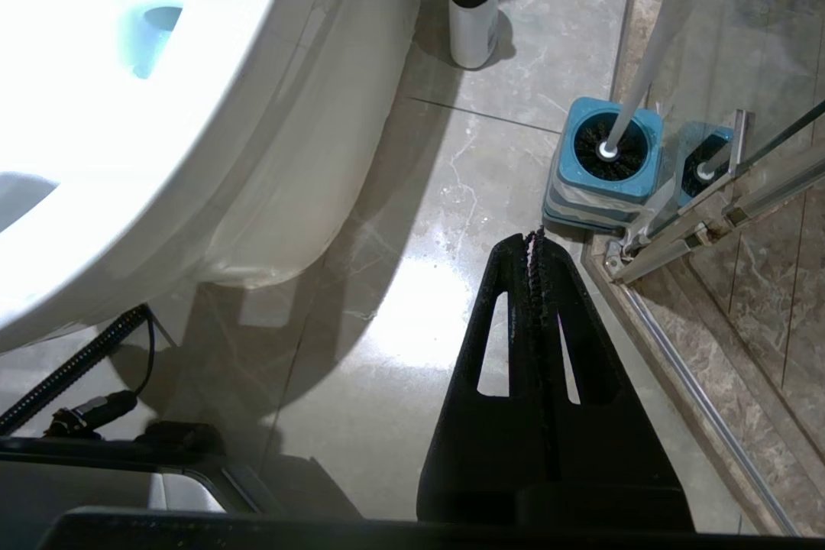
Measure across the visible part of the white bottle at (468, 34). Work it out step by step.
True span ≈ 6.3 cm
Edges: (450, 34), (496, 34)
Span in pixels = 496 - 450 = 46 px
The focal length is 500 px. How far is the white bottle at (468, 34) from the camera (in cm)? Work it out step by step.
Distance from the camera = focal length * true span / span in pixels = 500 * 6.3 / 46 = 68.5 cm
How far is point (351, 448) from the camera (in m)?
0.623
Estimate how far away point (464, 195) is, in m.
0.681
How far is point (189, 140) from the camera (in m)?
0.259
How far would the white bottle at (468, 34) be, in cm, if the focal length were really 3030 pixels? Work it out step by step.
Distance from the camera = focal length * true span / span in pixels = 3030 * 6.3 / 46 = 415.0 cm
